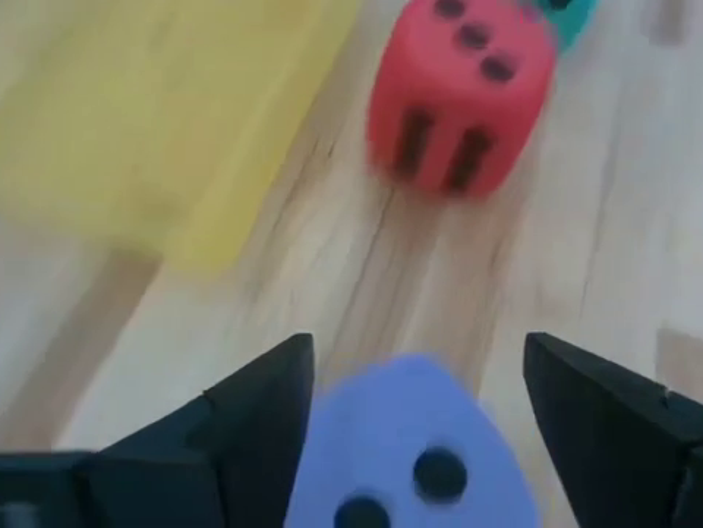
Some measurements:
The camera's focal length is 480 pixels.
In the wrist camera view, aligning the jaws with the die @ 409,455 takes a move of 0.2 centimetres to the left and 4.7 centimetres down.
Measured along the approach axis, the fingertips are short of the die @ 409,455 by 2.0 centimetres.
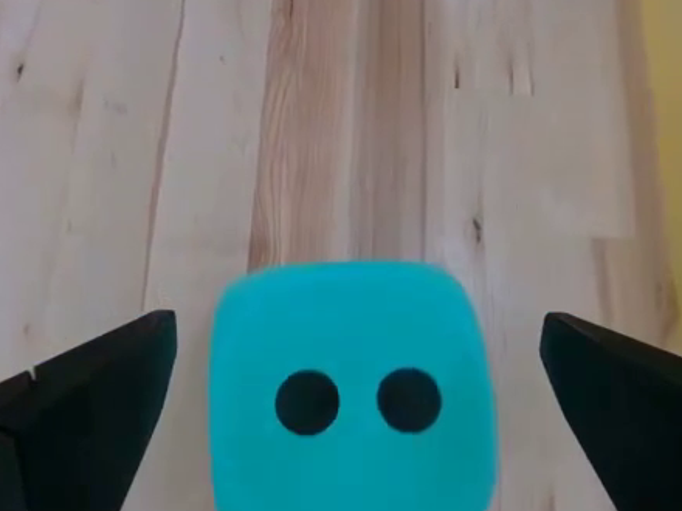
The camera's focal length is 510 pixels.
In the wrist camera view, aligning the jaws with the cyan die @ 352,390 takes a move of 0.1 centimetres to the left and 2.9 centimetres down.
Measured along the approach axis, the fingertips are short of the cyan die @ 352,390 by 1.7 centimetres.
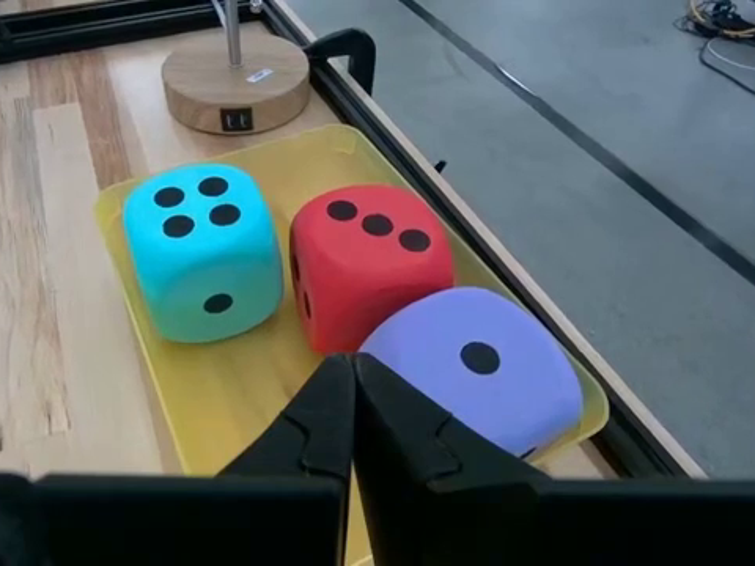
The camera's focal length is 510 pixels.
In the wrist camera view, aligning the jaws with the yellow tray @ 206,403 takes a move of 6.7 centimetres to the left and 11.5 centimetres down.
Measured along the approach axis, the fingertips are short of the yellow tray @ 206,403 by 16.0 centimetres.
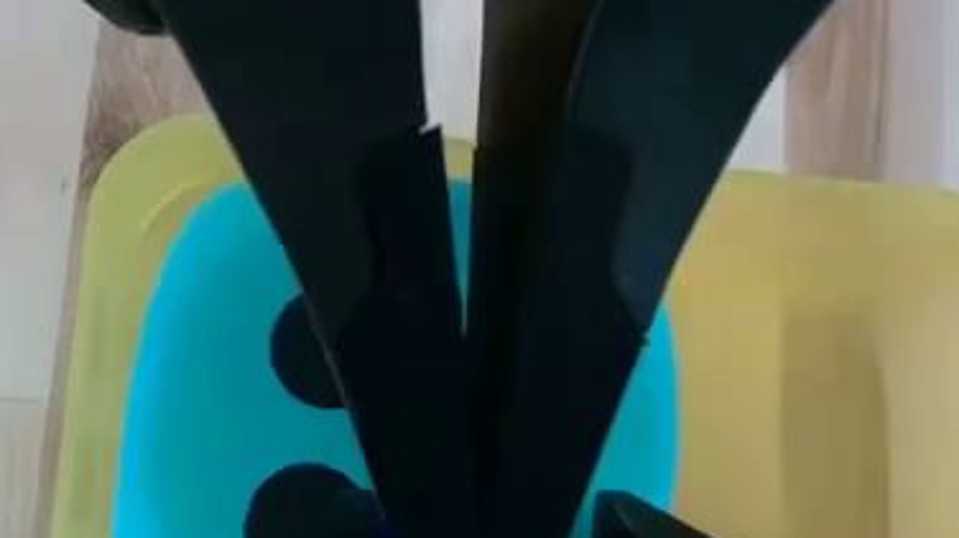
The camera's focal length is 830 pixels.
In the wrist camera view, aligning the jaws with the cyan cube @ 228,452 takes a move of 3.5 centimetres to the left and 0.7 centimetres up.
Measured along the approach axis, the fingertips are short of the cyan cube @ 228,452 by 0.6 centimetres.
